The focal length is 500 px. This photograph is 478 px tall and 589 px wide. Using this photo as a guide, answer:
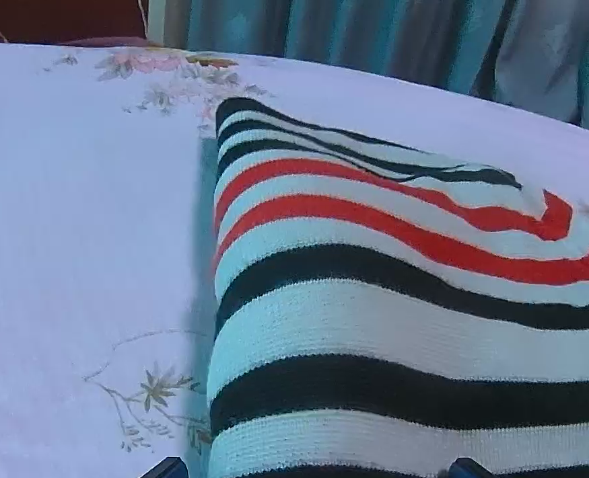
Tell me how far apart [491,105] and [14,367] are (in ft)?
1.835

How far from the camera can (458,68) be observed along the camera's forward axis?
4.844 feet

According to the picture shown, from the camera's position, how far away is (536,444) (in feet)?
0.484

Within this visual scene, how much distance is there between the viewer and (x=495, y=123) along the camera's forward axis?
0.511 metres

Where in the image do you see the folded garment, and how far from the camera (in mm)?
[421,338], 164 mm

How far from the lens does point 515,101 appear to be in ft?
4.813

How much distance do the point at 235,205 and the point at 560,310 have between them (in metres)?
0.151

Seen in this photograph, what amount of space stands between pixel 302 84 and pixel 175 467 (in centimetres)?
42.6

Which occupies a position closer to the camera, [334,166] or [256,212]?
[256,212]

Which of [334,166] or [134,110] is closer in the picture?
[334,166]

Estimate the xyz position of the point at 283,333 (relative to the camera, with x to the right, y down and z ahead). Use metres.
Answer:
(-0.003, 0.030, 0.156)

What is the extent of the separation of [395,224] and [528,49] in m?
1.493

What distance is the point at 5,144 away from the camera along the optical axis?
1.071ft

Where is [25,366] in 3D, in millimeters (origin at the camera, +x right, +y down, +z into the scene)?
(-116, 49, 190)

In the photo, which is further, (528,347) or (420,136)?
(420,136)

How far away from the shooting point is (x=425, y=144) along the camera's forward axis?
423mm

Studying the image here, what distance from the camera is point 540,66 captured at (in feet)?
4.639

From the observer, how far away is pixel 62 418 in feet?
0.571
